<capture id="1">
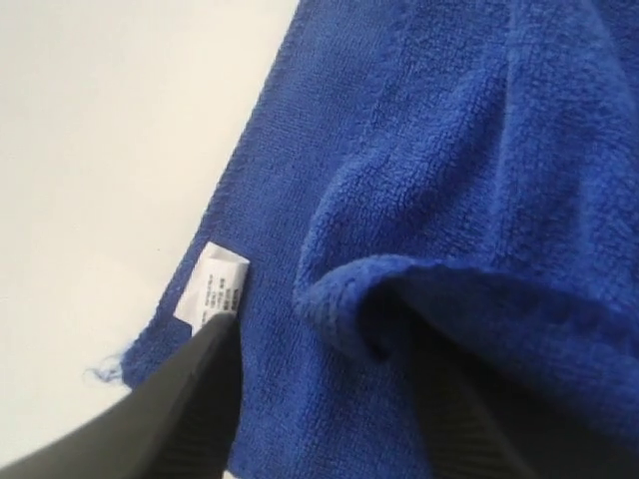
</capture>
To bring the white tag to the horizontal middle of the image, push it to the right.
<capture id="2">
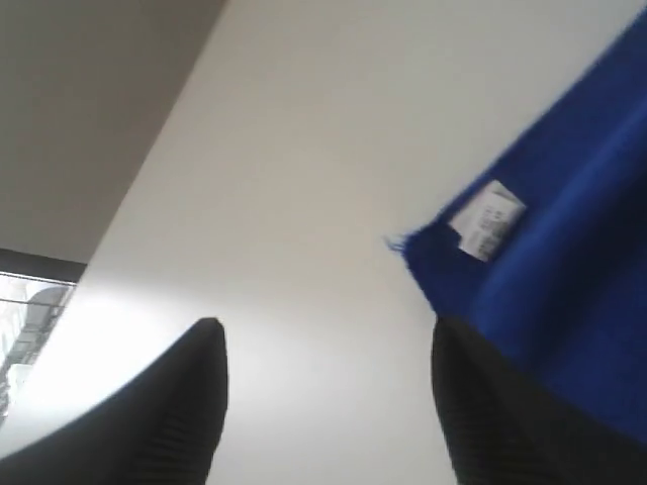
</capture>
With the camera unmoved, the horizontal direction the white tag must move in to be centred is left.
